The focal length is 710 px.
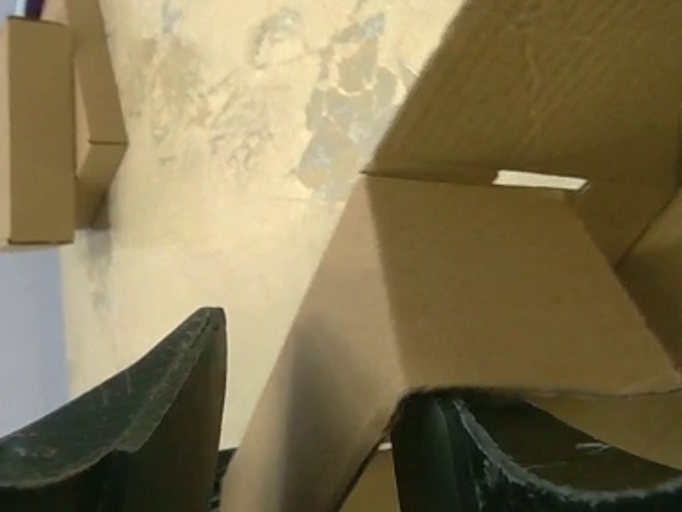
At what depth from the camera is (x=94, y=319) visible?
64.0 cm

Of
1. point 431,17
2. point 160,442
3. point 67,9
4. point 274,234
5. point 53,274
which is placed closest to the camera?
point 160,442

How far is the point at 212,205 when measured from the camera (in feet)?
1.411

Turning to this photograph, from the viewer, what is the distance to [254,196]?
0.385 metres

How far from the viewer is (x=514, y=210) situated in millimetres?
142

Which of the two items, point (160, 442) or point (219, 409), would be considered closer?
point (160, 442)

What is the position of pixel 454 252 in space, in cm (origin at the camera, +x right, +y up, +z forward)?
(2.0, 0.1, 12.8)

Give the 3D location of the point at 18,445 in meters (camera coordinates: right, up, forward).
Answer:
(-0.035, -0.021, 0.076)

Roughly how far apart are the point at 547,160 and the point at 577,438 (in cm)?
8.2

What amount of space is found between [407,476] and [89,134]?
0.493 metres

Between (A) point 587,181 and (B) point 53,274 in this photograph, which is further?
(B) point 53,274

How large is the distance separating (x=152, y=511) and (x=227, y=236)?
341mm

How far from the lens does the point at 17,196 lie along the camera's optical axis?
539mm

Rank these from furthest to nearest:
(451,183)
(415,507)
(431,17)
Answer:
(431,17), (451,183), (415,507)

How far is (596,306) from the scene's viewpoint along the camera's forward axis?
0.123m

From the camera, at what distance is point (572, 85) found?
0.138 meters

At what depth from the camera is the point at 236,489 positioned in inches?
7.25

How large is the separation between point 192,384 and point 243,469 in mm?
86

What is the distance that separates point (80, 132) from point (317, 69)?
0.981 ft

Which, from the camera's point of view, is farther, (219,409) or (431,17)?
(431,17)

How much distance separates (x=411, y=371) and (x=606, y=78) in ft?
0.244

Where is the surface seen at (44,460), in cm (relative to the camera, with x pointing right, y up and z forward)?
(-2.9, -2.0, 6.9)

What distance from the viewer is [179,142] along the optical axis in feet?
1.537
